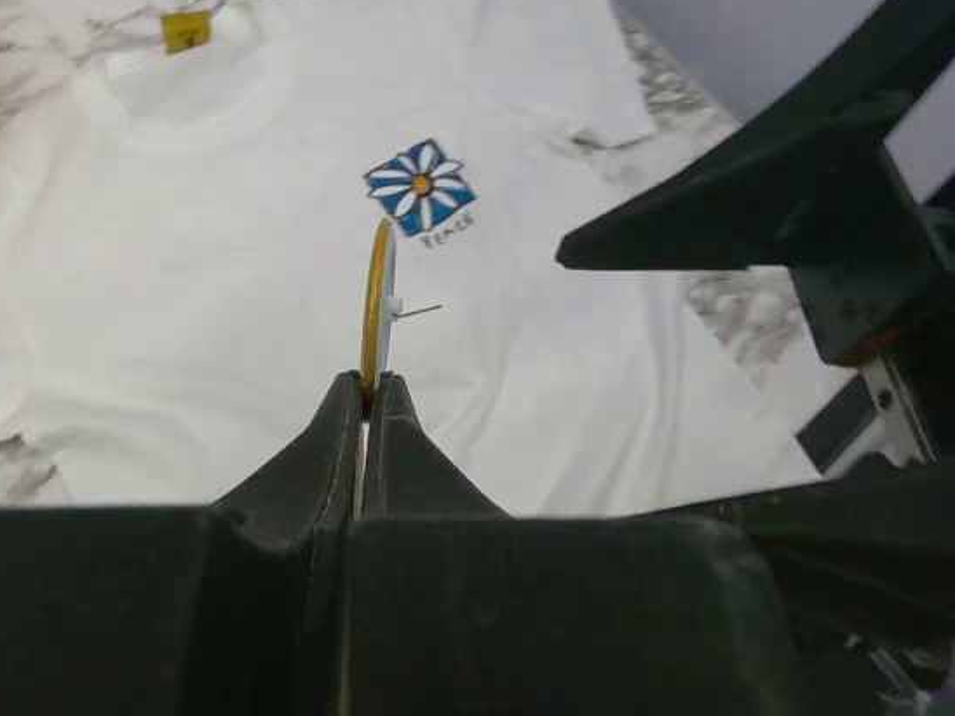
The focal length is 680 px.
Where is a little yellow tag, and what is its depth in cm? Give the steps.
Pixel: (185, 32)
Endpoints: (164, 34), (209, 28)
Size in the image = √((209 - 164)² + (34 - 28)²) = 45 px
Real size ≈ 3.6 cm
Distance from the camera = focal length · real size / size in the image = 680 · 3.6 / 45 = 54.4 cm
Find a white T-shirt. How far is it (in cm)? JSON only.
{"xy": [128, 288], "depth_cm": 49.1}
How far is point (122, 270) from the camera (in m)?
0.50
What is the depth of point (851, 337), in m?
0.20
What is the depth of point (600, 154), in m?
0.62
